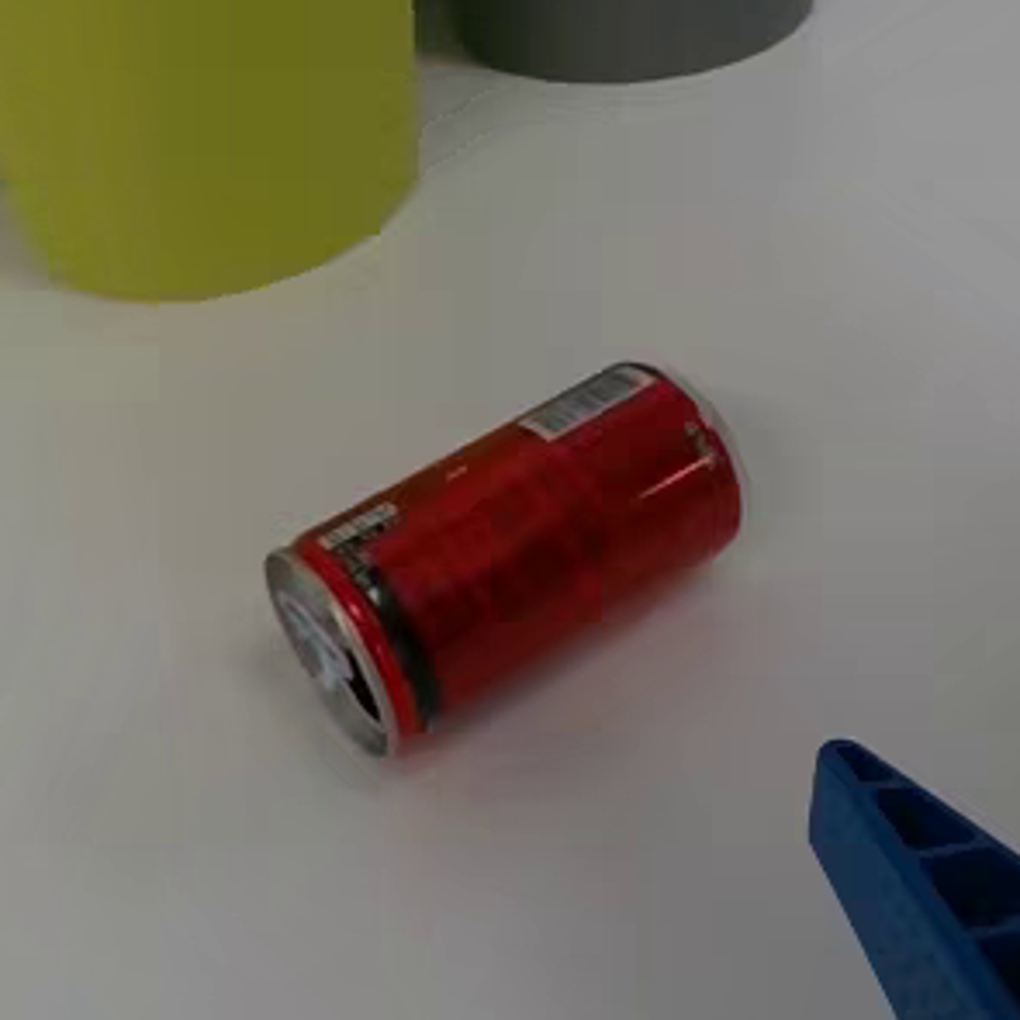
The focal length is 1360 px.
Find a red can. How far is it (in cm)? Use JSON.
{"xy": [402, 613], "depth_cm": 28.2}
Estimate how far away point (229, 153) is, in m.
0.445
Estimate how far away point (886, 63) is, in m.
0.531
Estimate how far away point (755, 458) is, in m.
0.367
